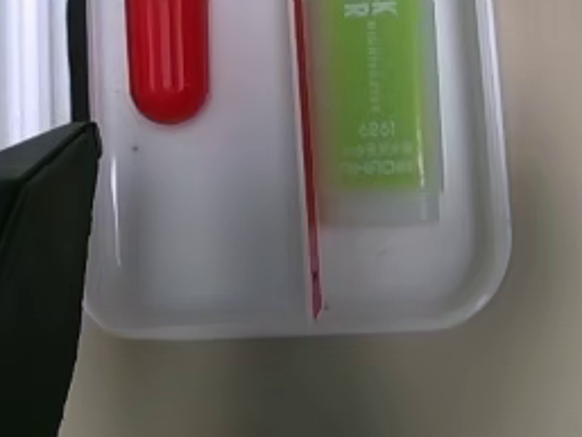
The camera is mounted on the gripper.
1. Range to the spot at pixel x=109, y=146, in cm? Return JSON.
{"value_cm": 18.4}
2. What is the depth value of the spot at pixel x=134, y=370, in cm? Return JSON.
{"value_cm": 18.4}
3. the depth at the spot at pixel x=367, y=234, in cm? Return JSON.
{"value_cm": 17.6}
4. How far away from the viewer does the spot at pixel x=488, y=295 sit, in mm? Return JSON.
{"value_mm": 174}
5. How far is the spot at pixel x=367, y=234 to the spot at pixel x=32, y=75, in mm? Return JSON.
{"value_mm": 74}
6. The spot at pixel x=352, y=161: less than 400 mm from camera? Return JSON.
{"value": true}
